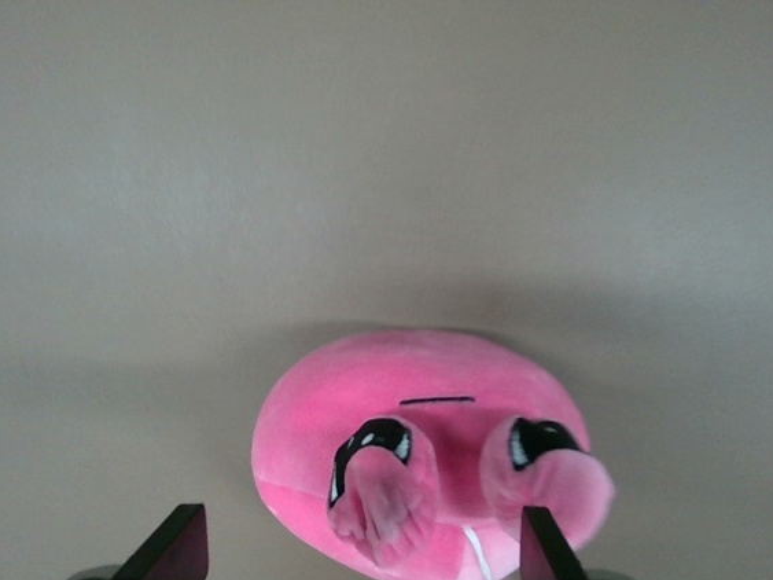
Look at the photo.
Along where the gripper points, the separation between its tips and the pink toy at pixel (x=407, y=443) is 0.040 m.
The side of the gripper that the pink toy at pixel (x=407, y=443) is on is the right.
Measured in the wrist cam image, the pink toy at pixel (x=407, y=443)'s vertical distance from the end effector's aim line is 0.018 m up.
